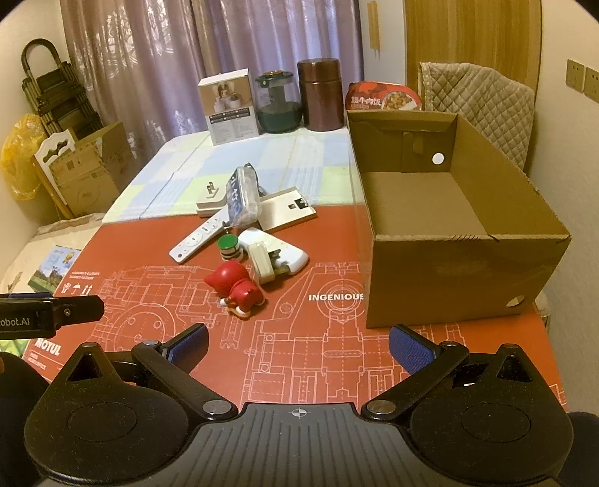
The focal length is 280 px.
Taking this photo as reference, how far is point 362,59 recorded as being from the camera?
1.213 meters

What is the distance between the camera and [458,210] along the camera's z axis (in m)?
0.412

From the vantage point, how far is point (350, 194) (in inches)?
18.77

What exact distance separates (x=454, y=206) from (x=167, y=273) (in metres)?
0.480

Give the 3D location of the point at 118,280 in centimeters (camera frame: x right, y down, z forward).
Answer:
(-30.2, 3.4, 40.1)

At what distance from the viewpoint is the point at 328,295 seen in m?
0.339

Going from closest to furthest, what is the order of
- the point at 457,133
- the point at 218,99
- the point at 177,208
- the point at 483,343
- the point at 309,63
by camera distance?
1. the point at 483,343
2. the point at 457,133
3. the point at 177,208
4. the point at 309,63
5. the point at 218,99

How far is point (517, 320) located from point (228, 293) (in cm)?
36.3

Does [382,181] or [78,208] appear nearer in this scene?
[382,181]

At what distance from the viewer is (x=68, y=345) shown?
313 mm

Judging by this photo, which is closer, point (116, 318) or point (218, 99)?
point (116, 318)

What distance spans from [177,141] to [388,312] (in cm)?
84.0

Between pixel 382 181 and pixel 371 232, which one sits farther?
pixel 382 181

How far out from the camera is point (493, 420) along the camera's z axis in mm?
44

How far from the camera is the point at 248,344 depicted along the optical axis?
0.304m

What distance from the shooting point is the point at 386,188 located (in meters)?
0.474

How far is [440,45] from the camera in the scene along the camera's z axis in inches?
21.51

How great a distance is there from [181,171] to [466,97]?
0.817 metres

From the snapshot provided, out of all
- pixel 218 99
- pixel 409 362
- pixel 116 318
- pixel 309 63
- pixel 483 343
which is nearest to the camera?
pixel 409 362

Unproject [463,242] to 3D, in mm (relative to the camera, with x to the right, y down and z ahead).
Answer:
(131, -14, 196)

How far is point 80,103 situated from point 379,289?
2.249 metres

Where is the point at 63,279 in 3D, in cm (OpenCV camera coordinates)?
(-47.7, 3.9, 42.2)

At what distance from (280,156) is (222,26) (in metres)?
1.205
